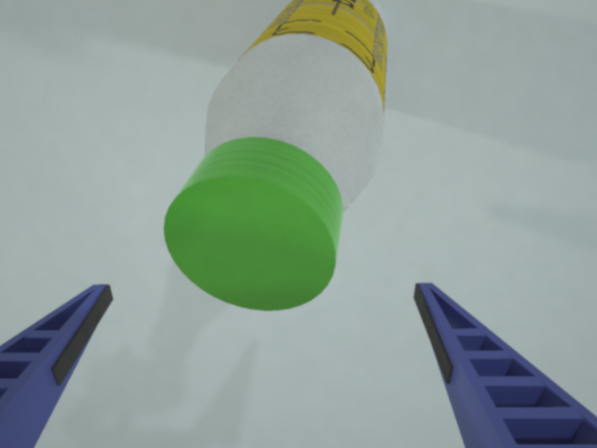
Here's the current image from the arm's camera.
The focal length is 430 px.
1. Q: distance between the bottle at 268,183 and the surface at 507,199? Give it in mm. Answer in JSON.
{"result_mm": 176}
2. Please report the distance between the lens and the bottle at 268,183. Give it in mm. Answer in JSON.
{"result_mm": 63}
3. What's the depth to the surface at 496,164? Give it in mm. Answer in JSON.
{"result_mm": 195}
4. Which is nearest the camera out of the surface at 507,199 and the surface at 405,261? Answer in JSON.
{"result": "surface at 507,199"}
